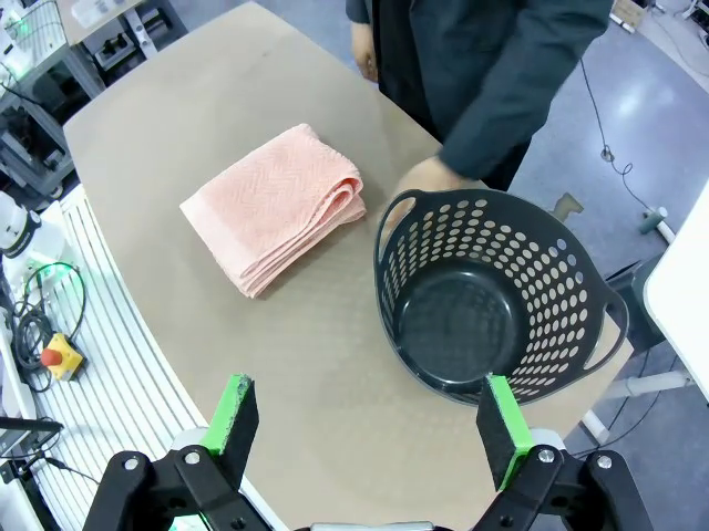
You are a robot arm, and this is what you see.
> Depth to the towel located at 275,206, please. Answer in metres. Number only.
0.596
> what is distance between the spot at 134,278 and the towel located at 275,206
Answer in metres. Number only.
0.291
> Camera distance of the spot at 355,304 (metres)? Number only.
0.602
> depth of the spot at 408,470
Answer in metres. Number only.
0.518
